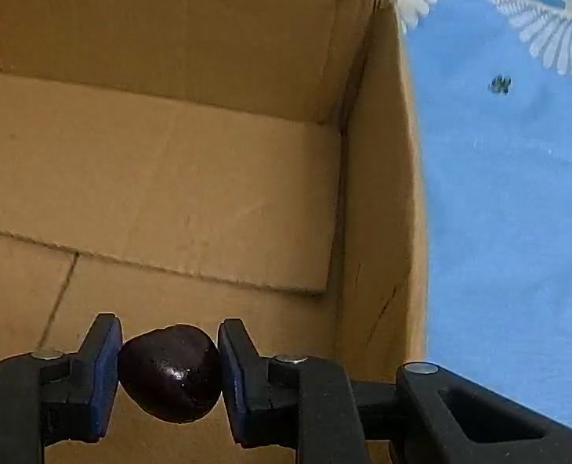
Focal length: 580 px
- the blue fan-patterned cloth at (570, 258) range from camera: 36.1 cm.
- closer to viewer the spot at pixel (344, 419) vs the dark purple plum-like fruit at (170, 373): The spot at pixel (344, 419).
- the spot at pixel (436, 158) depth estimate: 40.6 cm.
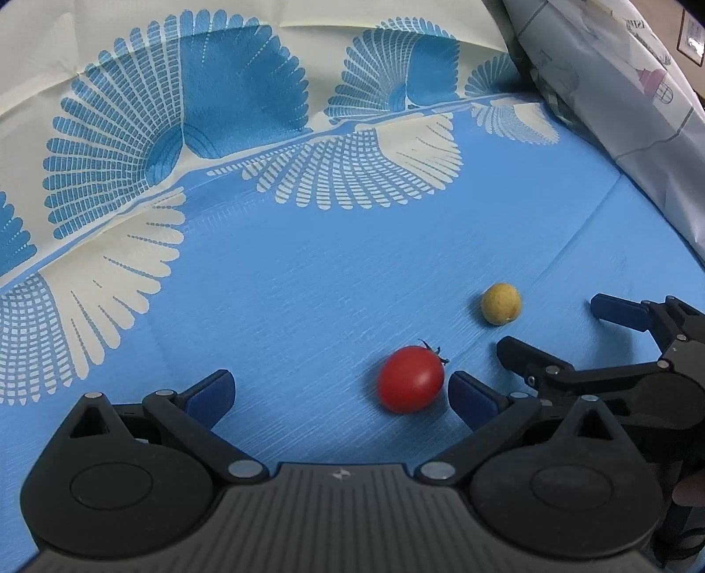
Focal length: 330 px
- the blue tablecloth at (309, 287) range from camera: 19.5 cm.
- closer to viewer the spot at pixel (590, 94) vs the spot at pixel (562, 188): The spot at pixel (562, 188).
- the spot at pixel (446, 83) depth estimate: 41.8 cm.
